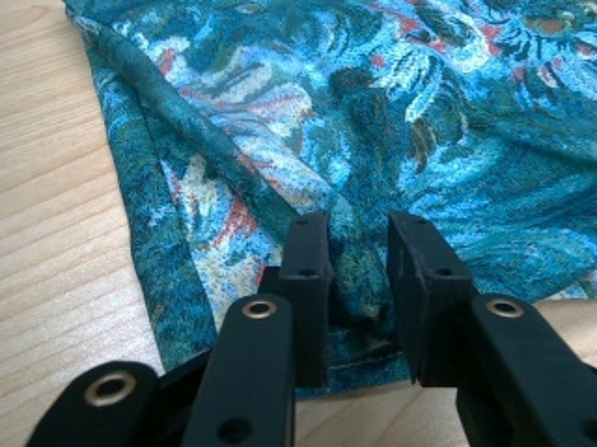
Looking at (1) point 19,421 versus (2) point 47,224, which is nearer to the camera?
(1) point 19,421

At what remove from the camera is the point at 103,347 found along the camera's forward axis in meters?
0.108

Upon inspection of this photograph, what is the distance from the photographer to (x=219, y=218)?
10.6 centimetres

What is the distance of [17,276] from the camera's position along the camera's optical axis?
11.8cm

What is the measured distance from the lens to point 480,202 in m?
0.108

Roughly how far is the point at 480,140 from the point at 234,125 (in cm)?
7.4

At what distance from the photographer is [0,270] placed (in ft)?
0.392

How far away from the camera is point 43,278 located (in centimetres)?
11.8

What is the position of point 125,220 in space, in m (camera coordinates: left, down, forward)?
(0.050, -0.001, 0.120)

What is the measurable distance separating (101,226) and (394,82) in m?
0.101

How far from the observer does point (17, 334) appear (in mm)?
110

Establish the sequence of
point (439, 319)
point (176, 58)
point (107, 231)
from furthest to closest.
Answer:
point (176, 58) > point (107, 231) > point (439, 319)

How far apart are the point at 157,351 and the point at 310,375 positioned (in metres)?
0.040

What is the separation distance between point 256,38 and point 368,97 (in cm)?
5.8

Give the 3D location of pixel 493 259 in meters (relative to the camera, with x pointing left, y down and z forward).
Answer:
(-0.046, 0.008, 0.092)

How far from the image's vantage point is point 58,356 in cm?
10.7

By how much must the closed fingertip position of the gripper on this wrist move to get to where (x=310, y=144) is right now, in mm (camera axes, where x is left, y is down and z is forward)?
(11, -31, 7)

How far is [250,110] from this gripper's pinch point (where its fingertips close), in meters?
0.055

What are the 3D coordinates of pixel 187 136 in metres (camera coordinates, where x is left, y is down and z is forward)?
(0.032, -0.025, 0.119)

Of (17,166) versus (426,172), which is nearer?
(426,172)

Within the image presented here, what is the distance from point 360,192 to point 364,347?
41 millimetres

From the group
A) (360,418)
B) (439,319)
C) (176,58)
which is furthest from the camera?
(176,58)

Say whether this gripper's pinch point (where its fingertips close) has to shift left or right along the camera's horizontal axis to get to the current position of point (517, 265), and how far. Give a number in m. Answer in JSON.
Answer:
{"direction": "right", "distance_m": 0.035}

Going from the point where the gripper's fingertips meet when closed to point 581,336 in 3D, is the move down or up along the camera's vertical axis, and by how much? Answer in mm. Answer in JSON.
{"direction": "down", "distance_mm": 22}

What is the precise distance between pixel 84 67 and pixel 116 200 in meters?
0.074

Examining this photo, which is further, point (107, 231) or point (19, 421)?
point (107, 231)

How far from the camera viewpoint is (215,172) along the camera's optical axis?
11.5cm
